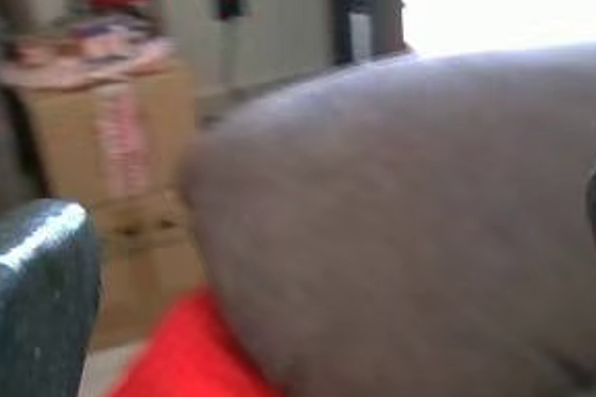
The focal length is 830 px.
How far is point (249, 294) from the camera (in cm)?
44.8
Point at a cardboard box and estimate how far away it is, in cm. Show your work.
Location: (87, 170)
Endpoints: (106, 83), (125, 195)
Apparent size = √((125 - 106)² + (195 - 83)²) = 114 px
Physical size ≈ 16.1 cm
Distance from the camera = focal length × physical size / apparent size = 830 × 16.1 / 114 = 117.2 cm
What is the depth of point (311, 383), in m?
0.419
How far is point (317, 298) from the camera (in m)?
0.420
